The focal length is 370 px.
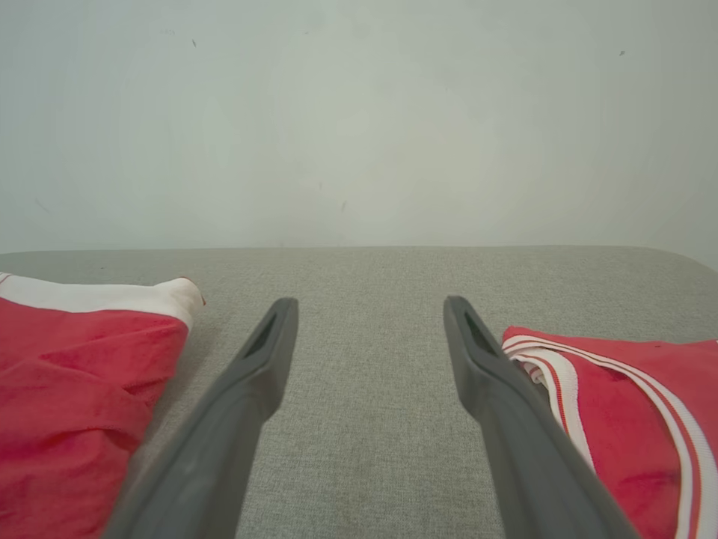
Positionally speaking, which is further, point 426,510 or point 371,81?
point 371,81

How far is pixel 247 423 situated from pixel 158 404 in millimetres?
211

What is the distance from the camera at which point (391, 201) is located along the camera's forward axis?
56.1 centimetres

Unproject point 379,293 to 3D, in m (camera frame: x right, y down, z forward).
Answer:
(0.018, 0.022, 0.336)

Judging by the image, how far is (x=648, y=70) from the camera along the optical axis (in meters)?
0.420

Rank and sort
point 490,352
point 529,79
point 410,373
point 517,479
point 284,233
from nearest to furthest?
1. point 517,479
2. point 490,352
3. point 410,373
4. point 529,79
5. point 284,233

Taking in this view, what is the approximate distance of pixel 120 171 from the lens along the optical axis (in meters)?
0.604

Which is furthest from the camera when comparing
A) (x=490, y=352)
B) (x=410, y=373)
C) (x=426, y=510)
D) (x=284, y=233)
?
(x=284, y=233)

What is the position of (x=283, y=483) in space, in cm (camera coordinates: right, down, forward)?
(-4.0, 11.2, 19.4)

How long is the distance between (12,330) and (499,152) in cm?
53.3

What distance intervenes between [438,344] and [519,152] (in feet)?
1.161

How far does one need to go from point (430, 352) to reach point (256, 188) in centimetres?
42.8

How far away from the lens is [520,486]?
59 mm

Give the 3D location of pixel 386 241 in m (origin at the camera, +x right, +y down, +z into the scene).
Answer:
(0.043, -0.045, 0.594)

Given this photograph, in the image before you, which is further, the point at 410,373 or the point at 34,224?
the point at 34,224

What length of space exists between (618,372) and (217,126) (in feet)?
1.850

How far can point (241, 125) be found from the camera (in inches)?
21.19

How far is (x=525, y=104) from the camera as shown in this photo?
0.464 m

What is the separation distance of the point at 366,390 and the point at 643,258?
34.5 centimetres

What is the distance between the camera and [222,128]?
1.788 ft

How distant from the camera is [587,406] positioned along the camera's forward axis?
18.4cm

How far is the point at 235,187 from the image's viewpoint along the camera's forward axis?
58.8cm

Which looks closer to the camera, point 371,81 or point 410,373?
point 410,373
